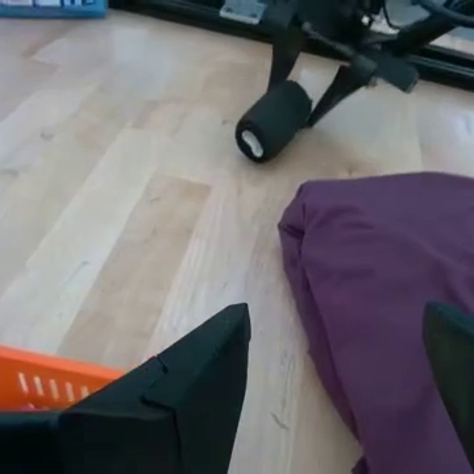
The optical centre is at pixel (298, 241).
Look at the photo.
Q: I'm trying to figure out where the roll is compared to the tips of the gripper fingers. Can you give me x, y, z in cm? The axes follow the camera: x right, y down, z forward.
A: (-3.2, -11.9, 24.9)
